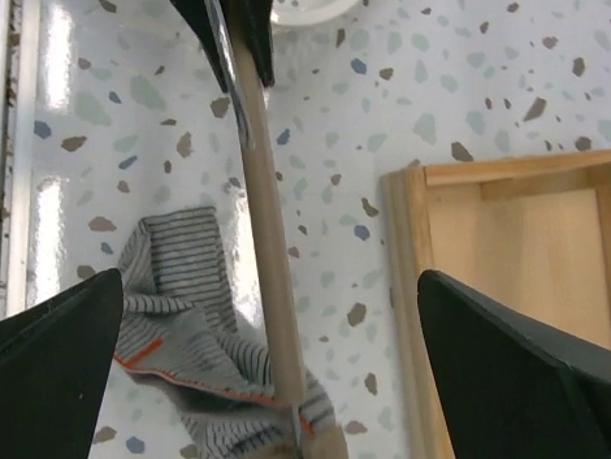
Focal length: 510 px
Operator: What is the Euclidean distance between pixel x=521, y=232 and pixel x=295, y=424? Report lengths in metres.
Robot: 0.378 metres.
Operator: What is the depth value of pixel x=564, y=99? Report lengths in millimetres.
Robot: 508 millimetres.
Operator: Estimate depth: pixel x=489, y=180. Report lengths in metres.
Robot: 0.430 metres.
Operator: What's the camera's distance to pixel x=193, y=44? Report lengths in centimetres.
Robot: 41.2 centimetres.
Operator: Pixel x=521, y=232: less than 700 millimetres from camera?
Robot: Yes.
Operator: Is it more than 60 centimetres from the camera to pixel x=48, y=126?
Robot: No.
